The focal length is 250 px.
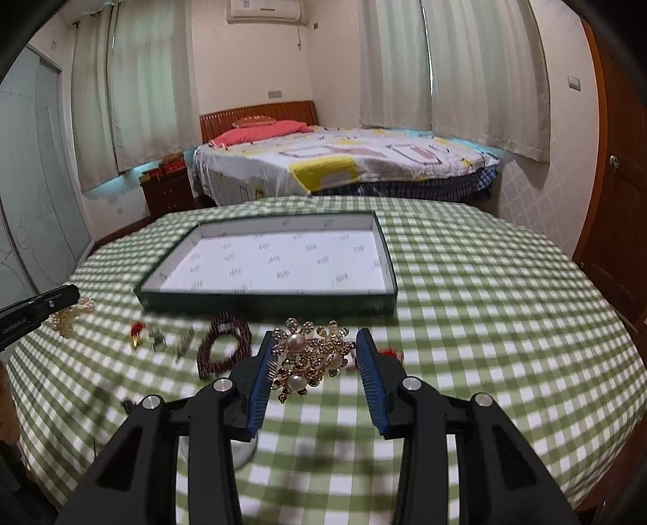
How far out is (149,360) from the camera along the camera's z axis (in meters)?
0.219

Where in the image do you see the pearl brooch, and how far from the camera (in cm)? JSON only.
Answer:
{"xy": [311, 357], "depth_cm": 11.2}

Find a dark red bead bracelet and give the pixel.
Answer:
[224,347]

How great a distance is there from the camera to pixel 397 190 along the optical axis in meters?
0.829

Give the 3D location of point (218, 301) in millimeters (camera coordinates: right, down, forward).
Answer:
(-108, 28, 260)

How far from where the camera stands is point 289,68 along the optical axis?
213.0 centimetres

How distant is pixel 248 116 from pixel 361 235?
2552 mm

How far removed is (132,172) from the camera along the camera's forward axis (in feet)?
5.878

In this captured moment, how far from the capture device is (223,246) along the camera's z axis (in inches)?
16.13

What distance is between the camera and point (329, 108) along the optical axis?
2.324 metres

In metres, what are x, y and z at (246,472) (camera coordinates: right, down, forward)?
(-0.051, 0.142, 0.132)

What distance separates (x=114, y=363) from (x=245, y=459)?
8.16 inches

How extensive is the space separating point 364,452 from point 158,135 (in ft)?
8.756

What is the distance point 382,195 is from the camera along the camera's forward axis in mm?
798

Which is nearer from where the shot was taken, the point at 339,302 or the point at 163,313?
the point at 339,302

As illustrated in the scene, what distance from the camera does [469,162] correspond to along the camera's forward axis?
103.6 cm

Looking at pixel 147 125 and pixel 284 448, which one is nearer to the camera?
pixel 284 448

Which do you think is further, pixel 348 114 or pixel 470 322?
pixel 348 114

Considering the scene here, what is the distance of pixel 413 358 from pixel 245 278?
0.232 m
